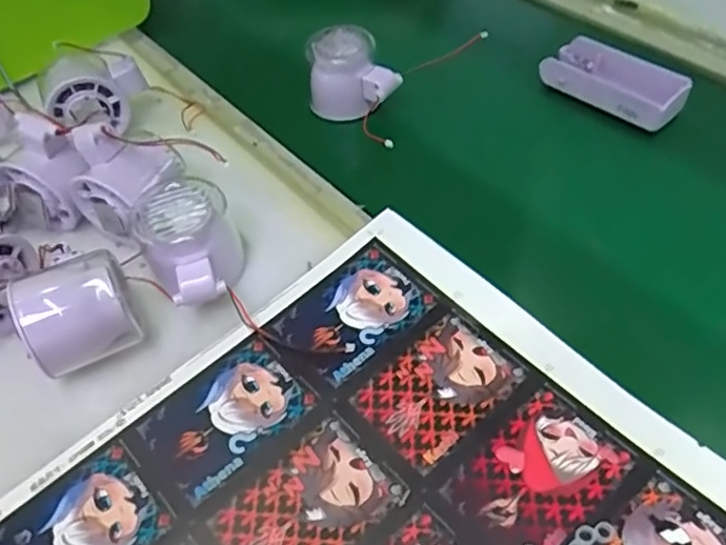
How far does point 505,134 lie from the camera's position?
0.595 meters

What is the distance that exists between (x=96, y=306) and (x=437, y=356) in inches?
7.54

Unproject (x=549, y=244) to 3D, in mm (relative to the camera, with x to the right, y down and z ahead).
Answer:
(203, -30, 702)

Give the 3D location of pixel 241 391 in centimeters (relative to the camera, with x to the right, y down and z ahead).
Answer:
(-6.7, 6.6, 35.4)

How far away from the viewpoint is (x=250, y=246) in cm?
42.4

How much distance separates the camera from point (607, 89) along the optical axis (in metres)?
0.495

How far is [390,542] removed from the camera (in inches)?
11.79

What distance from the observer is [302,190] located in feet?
1.515

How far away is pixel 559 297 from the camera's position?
75.0cm

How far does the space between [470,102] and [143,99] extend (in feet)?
0.911

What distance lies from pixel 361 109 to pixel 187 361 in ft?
0.848

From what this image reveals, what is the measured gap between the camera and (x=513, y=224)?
2.234 ft

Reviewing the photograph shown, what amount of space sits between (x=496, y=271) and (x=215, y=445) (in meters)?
0.459

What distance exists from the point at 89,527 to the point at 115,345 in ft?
0.323

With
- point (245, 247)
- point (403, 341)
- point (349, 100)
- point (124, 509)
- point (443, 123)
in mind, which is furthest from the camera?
point (443, 123)

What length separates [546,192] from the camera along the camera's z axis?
2.134 ft

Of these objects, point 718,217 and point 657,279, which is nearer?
point 718,217

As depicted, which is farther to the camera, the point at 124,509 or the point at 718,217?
the point at 718,217

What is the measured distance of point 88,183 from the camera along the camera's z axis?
40.1cm

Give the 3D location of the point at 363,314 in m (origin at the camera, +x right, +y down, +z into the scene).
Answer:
(0.000, 0.025, 0.380)

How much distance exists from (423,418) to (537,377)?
0.216 feet

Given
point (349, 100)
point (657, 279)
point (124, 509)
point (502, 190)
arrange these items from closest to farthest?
point (124, 509) < point (349, 100) < point (502, 190) < point (657, 279)

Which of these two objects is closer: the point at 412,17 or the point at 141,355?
the point at 141,355
